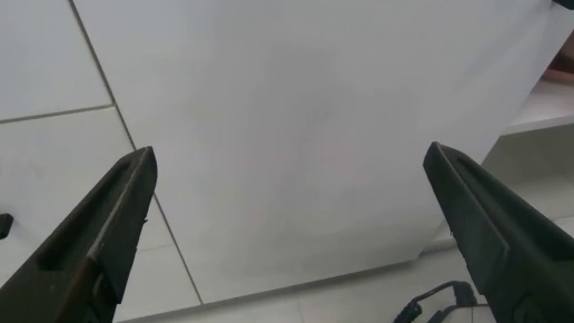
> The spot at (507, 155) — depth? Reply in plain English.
76.1 centimetres.
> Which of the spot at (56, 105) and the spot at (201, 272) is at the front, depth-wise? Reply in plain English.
The nearer one is the spot at (56, 105).
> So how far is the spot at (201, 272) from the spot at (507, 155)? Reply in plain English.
They're about 65.2 centimetres apart.
